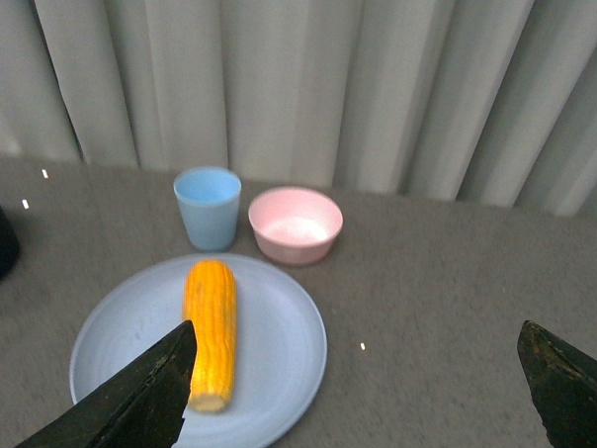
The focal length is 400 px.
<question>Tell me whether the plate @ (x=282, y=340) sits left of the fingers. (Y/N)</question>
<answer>Y</answer>
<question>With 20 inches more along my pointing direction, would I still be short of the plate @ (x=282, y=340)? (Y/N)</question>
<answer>N</answer>
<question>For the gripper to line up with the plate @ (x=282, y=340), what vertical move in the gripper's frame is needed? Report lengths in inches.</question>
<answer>8.5 inches down</answer>
